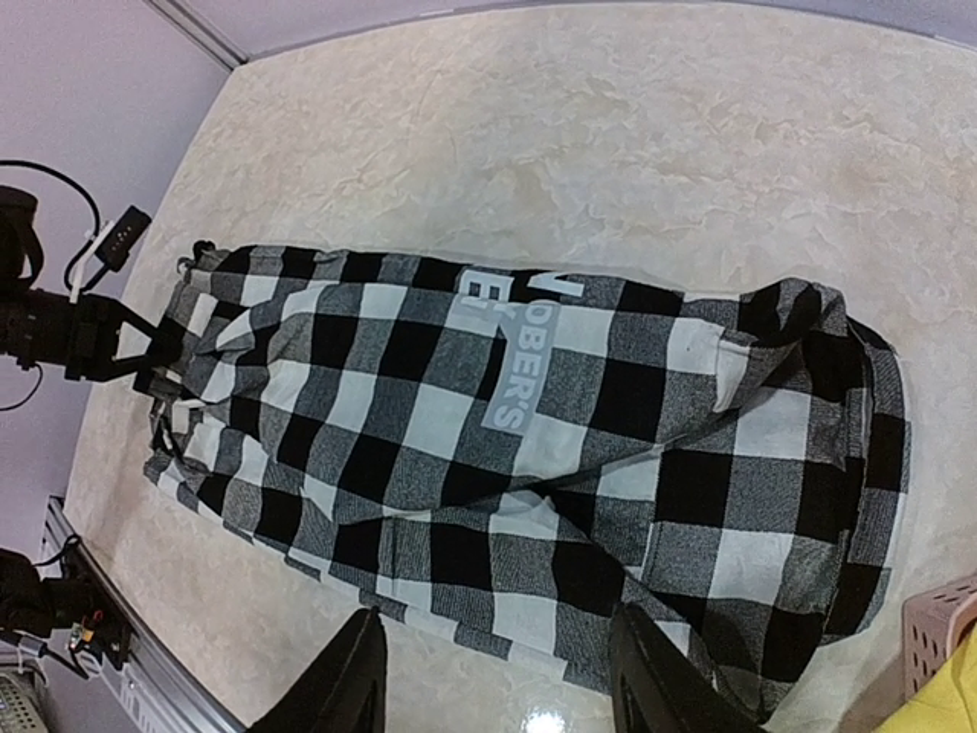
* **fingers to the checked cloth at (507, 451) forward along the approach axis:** 0.17 metres.
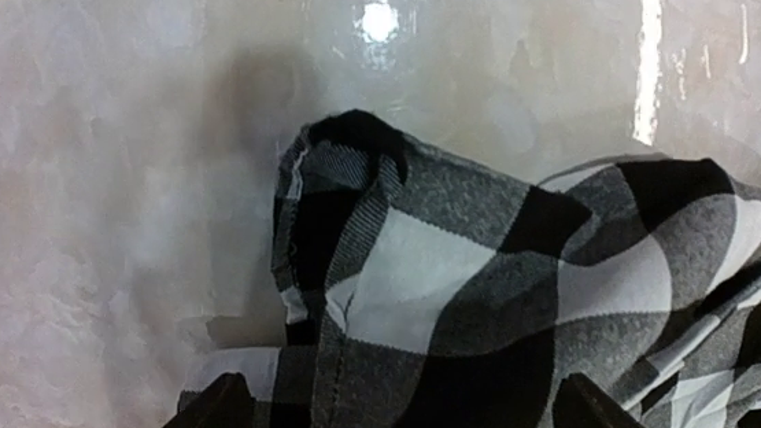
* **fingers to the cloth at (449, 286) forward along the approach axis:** 0.05 metres.
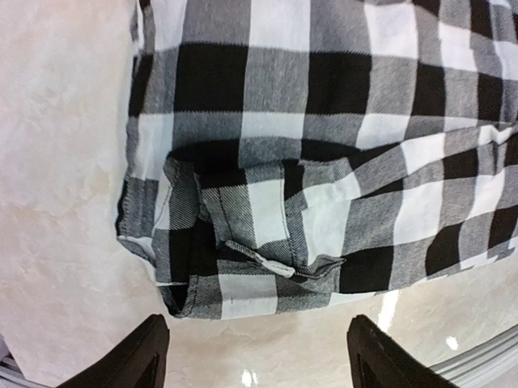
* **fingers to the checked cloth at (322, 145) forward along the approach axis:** 0.09 metres.
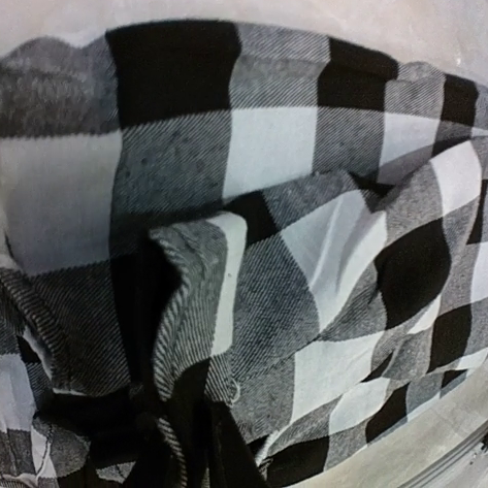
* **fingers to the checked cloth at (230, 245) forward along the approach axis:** 0.02 metres.
